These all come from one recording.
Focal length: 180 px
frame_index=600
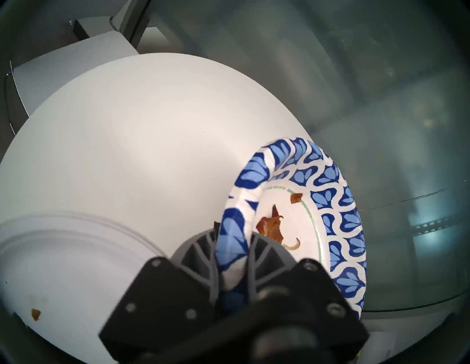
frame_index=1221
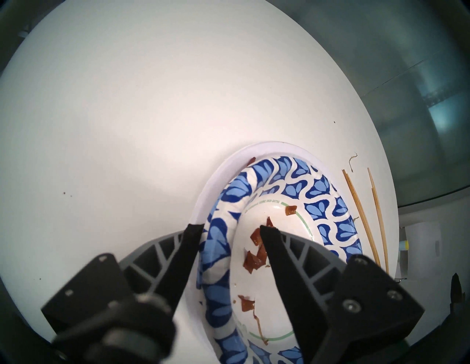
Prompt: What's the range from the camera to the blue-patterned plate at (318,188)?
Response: about 178mm

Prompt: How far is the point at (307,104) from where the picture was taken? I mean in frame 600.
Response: about 663mm

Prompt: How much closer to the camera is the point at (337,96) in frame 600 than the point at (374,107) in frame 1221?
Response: 175mm

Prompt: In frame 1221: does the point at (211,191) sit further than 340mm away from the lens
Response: no

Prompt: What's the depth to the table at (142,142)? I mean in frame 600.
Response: about 230mm

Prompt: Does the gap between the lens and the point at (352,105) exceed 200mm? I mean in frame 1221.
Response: yes

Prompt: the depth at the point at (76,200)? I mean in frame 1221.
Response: about 119mm

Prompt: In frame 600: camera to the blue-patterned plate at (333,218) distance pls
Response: about 184mm

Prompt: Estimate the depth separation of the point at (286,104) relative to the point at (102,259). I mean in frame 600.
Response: about 543mm

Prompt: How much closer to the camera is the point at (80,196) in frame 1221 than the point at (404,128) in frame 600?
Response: 405mm

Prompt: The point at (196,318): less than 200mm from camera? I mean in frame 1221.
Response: yes

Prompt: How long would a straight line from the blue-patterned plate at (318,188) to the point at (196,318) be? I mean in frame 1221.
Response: about 162mm

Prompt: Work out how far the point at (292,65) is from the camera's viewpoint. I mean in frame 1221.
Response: about 356mm

